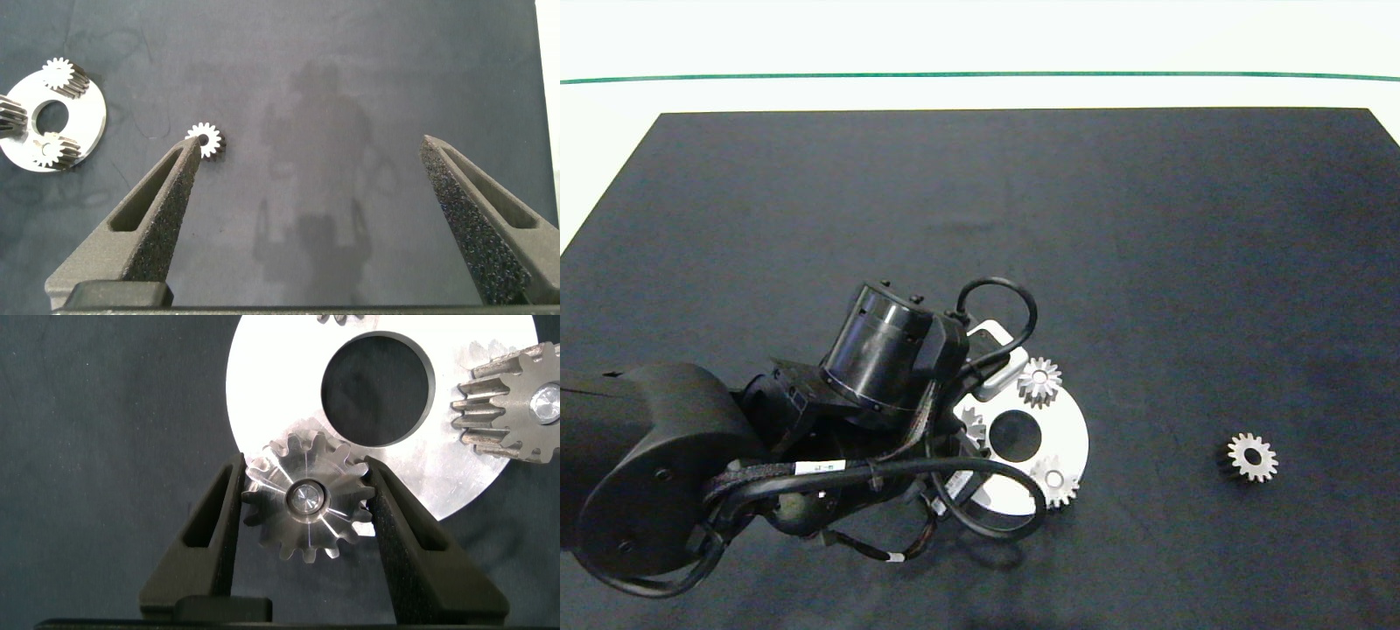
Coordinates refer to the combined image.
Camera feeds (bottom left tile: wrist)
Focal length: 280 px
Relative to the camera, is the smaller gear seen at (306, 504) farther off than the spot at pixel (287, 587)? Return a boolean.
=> false
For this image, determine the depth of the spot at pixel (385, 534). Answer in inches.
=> around 4 in
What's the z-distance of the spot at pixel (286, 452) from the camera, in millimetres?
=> around 100 mm
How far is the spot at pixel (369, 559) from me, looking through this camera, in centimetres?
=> around 15 cm
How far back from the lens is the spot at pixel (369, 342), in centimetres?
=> around 13 cm
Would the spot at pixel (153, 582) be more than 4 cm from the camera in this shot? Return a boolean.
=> true
